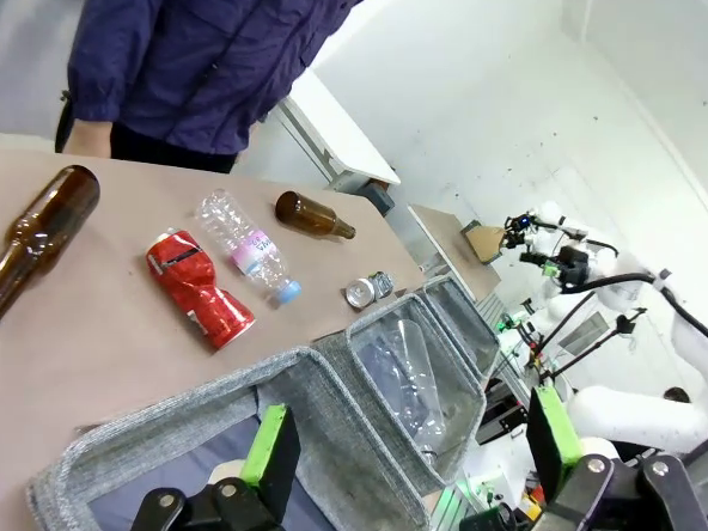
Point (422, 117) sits 3.79 metres from the camera.
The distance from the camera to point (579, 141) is 3.34 metres.
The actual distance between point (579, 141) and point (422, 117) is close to 1.43 metres.
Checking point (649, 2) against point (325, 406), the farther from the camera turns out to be point (649, 2).
